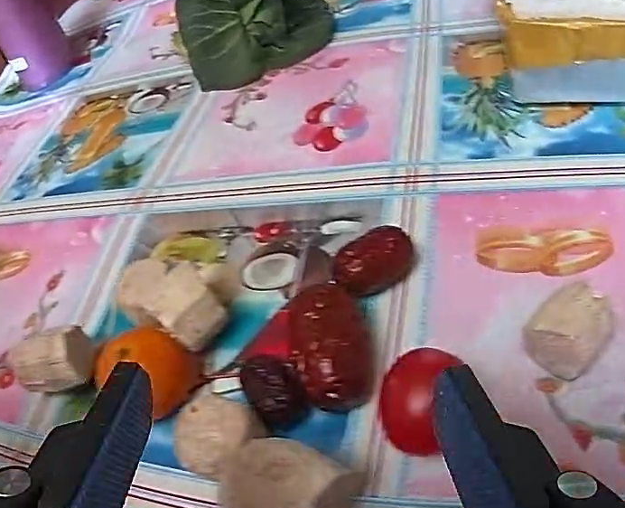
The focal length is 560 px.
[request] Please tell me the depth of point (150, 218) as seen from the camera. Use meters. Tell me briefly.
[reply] I'd estimate 0.276 m.
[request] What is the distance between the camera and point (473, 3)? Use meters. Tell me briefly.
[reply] Approximately 0.342 m.
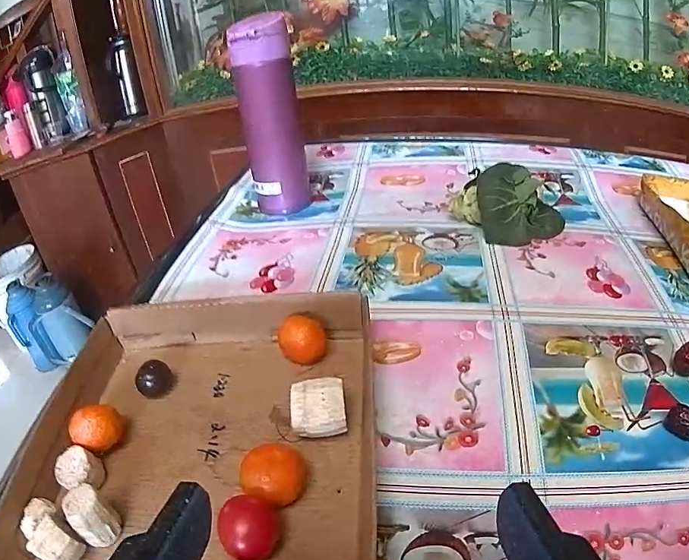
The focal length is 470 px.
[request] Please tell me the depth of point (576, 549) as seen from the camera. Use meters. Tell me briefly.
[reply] I'd estimate 0.072 m.
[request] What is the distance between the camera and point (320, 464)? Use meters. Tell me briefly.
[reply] Approximately 0.238 m.
